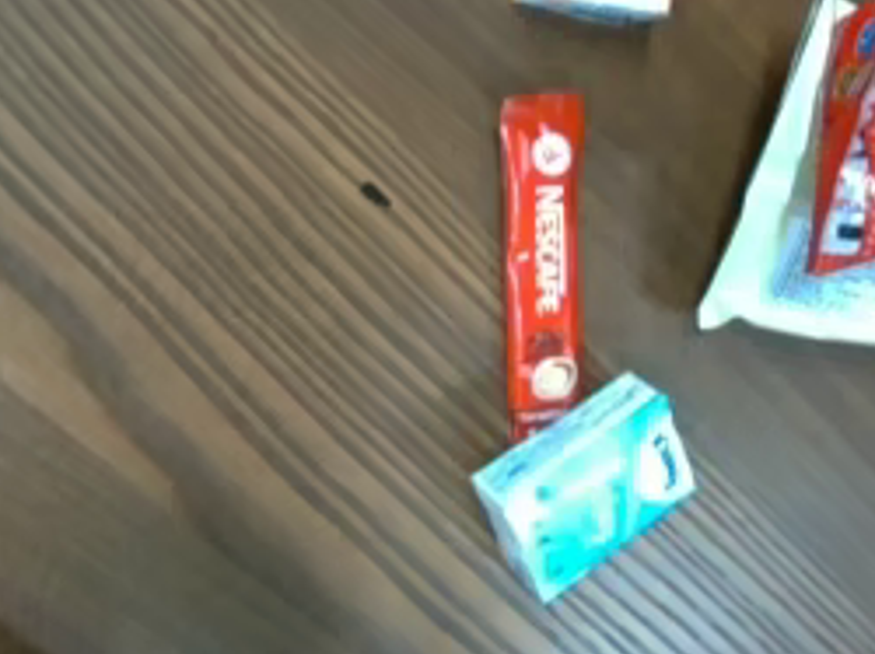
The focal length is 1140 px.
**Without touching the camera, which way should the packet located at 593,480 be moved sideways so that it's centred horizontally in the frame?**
Left.

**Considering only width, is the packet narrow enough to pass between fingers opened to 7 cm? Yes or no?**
Yes.

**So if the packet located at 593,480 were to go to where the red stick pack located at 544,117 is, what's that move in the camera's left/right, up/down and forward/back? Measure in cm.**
Left 1.5 cm, then up 12.9 cm, then forward 1.4 cm.

